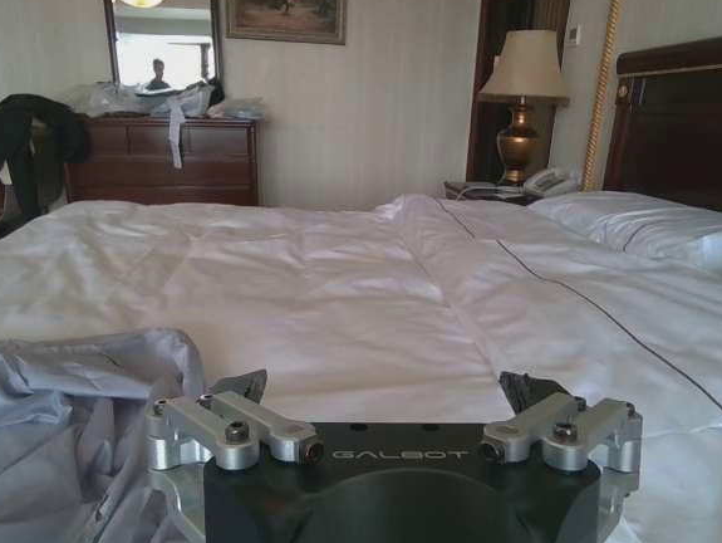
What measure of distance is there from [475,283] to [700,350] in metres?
0.372

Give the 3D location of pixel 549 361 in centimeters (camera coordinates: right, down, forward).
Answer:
(23.8, 11.4, 62.2)

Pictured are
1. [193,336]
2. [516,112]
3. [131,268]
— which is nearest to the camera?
[193,336]

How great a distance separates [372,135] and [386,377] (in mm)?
3233

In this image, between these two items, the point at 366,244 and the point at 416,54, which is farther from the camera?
the point at 416,54

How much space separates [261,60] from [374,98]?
84.0cm

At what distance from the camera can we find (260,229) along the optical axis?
1.478 metres

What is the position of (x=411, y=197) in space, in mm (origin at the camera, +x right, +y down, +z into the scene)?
(172, -252, 1682)

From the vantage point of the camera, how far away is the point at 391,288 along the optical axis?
38.14 inches

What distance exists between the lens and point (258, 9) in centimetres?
327.0

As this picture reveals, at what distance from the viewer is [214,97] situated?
3.212m

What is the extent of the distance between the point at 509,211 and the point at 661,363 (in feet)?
3.277

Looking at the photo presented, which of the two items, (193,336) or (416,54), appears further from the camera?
(416,54)

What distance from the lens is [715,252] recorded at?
1.210 metres

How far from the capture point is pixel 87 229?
135.7 cm

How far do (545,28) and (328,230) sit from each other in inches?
77.01

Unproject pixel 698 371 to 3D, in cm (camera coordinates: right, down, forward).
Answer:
(40.0, 11.8, 57.8)

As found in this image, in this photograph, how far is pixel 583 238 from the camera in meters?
1.289

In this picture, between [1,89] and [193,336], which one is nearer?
[193,336]

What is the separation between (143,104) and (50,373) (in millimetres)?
2889

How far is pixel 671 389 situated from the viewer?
0.553 m

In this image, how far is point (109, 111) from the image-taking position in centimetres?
294.9

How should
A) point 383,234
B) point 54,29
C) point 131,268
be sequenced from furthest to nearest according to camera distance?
point 54,29 > point 383,234 > point 131,268
